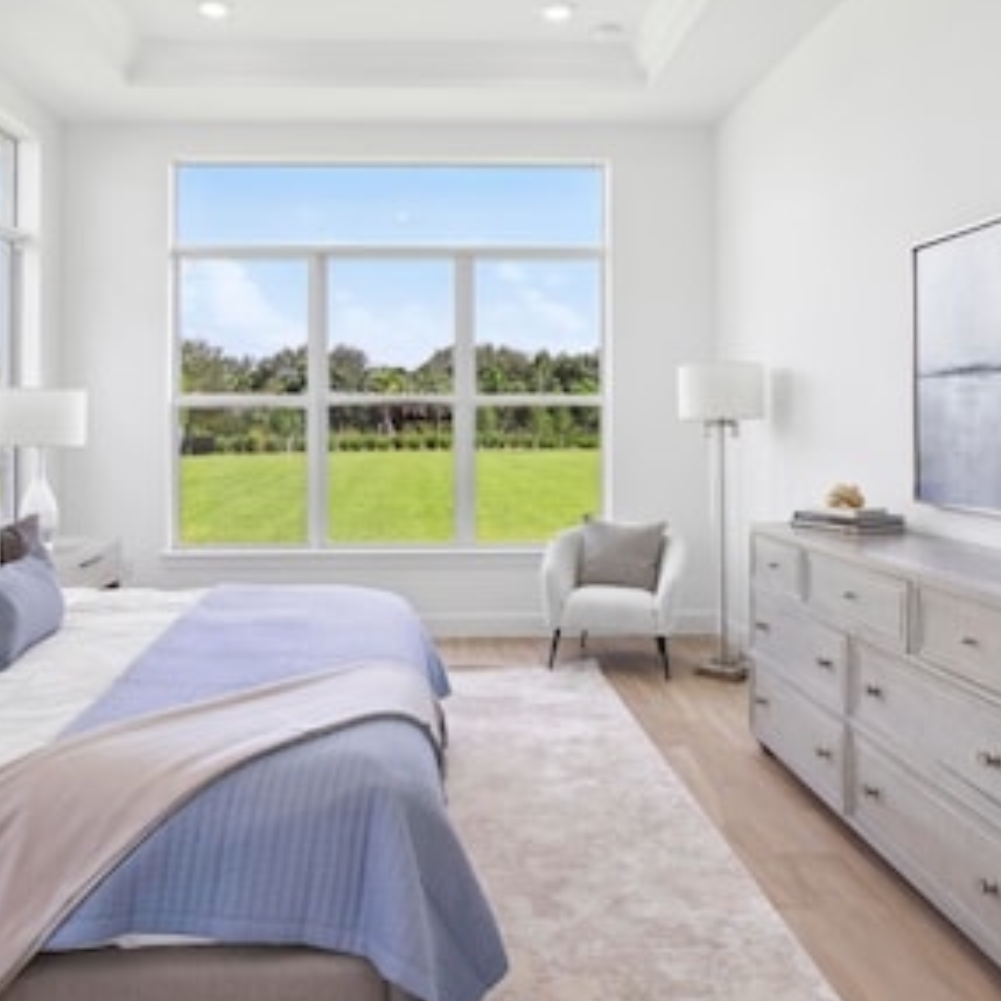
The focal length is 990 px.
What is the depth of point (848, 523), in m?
3.283
